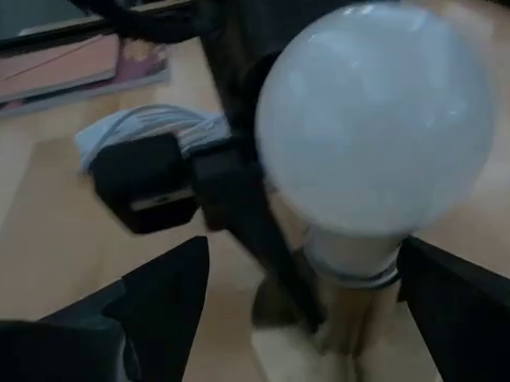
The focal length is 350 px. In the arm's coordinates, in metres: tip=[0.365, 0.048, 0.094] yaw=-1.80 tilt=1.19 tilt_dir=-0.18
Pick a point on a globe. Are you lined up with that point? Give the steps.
Globe: pixel (373, 126)
Going straight down, the gripper lands at: (315, 366)
Error right in the image ≈ 0.017 m
Error up in the image ≈ -0.006 m (as if seen from straight overhead; perspective puts the point's pixel above the landing spot)
Image right, in the arm's axes = (cos(yaw), sin(yaw)) = (cos(-1.80), sin(-1.80)) = (-0.227, -0.974)
Image up, in the arm's axes = (-sin(yaw), cos(yaw)) = (0.974, -0.227)
Move = error right · image right + error up · image up = 0.017 · (-0.227, -0.974) + (-0.006) · (0.974, -0.227) = (-0.010, -0.015) m
Goal = tip + move = (0.365, 0.048) + (-0.010, -0.015) = (0.355, 0.033) m
Distance to move = √((-0.010)² + (-0.015)²) = 0.018 m
Lined up (within 0.02 m)? 0.018 < 0.02, so yes
